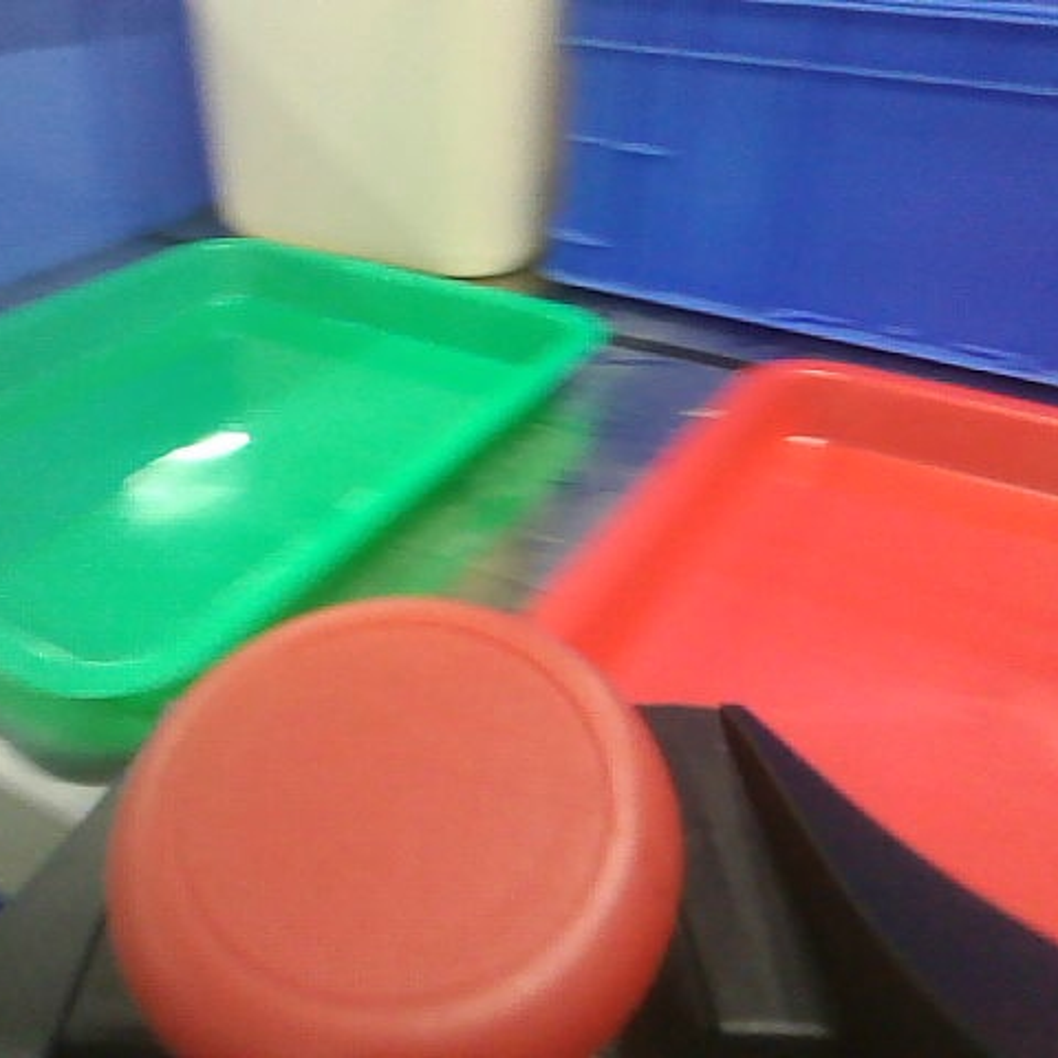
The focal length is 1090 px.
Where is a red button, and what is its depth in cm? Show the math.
Pixel: (397, 838)
Opposite edges: (113, 828), (679, 828)
Size in the image = 679 - 113 = 566 px
Actual size ≈ 3.9 cm
Distance = focal length * actual size / size in the image = 1090 * 3.9 / 566 = 7.5 cm
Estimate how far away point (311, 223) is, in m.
0.683
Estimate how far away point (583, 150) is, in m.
0.594
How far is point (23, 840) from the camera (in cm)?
29.6
